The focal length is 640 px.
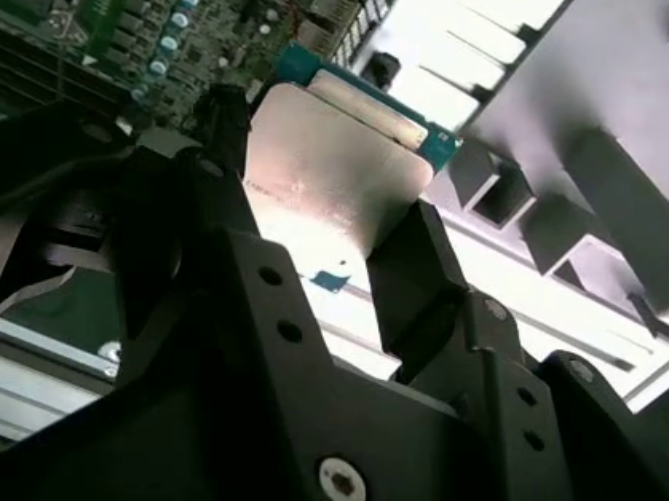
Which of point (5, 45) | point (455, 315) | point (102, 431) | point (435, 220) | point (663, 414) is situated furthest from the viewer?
point (663, 414)

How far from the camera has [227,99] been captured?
5.50 inches

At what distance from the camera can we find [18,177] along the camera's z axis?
3.38 inches

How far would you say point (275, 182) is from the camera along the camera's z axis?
14.8cm

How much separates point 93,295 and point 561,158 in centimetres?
27.5

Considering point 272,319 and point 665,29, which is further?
point 665,29

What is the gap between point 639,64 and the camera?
35.3 cm

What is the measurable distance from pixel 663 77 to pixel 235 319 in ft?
1.154

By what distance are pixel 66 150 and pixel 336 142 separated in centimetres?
6.4

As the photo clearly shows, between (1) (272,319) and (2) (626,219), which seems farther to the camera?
(2) (626,219)

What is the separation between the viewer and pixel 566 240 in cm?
38.2

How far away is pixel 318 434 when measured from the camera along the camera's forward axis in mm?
69

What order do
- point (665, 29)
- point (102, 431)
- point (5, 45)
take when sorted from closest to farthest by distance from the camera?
point (102, 431) → point (5, 45) → point (665, 29)

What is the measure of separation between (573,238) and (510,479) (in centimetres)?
32.1

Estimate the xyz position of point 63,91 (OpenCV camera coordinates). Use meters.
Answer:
(-0.150, -0.088, 0.334)

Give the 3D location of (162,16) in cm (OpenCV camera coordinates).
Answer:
(-8.9, -12.1, 31.4)

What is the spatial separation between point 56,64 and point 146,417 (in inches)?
12.23

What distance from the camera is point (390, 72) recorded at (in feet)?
0.598

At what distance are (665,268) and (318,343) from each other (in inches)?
9.76

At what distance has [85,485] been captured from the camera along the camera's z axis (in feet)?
0.195

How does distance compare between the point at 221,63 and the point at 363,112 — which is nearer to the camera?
the point at 363,112

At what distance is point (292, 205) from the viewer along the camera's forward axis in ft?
0.498

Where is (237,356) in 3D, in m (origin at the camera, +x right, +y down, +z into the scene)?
(-0.012, 0.013, 0.078)
